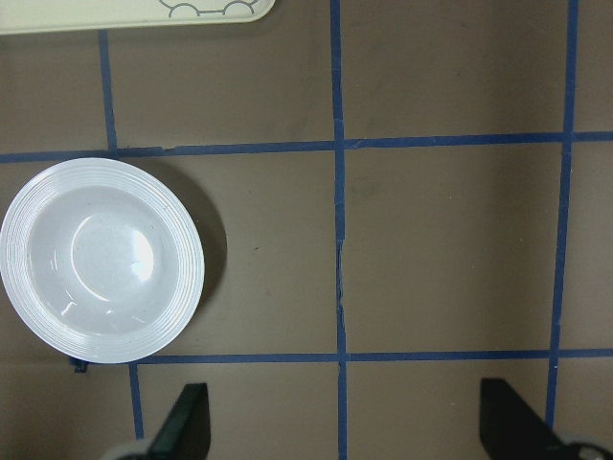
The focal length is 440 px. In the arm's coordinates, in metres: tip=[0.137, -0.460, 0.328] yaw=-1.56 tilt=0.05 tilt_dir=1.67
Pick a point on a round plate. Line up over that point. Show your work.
Round plate: pixel (102, 259)
Spot straight below the gripper: (335, 253)
Offset right in the picture ≈ -0.259 m
Offset up in the picture ≈ -0.003 m
Picture right, in the arm's axes = (cos(yaw), sin(yaw)) = (cos(-1.56), sin(-1.56)) = (0.011, -1.000)
Picture up, in the arm's axes = (-sin(yaw), cos(yaw)) = (1.000, 0.011)
Move = offset right * picture right + offset up * picture up = -0.259 * (0.011, -1.000) + (-0.003) * (1.000, 0.011) = (-0.006, 0.259) m
New position = tip + move = (0.137, -0.460) + (-0.006, 0.259) = (0.131, -0.201) m
Distance to move = sqrt((-0.006)^2 + 0.259^2) = 0.259 m
Lined up already (within 0.02 m)? 0.259 >= 0.02, so no
